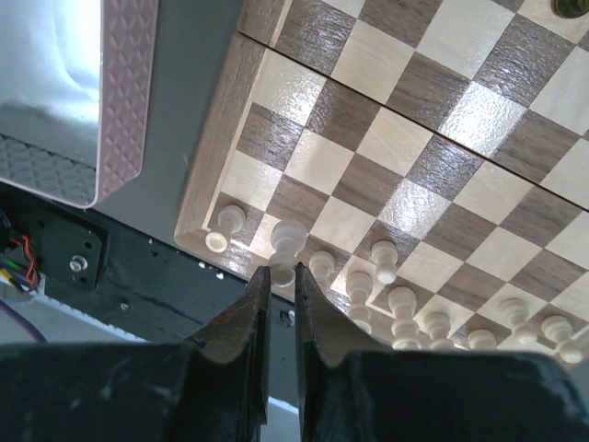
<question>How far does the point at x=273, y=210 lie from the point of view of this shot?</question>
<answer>Around 8.8 inches.</answer>
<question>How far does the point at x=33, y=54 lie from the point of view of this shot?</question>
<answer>Around 8.9 inches.</answer>
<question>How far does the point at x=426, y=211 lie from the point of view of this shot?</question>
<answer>Around 8.1 inches.</answer>
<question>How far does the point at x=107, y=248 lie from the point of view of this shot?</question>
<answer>Around 11.6 inches.</answer>
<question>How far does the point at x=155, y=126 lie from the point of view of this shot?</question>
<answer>Around 9.3 inches.</answer>
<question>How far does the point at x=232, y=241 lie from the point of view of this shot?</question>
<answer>Around 9.5 inches.</answer>
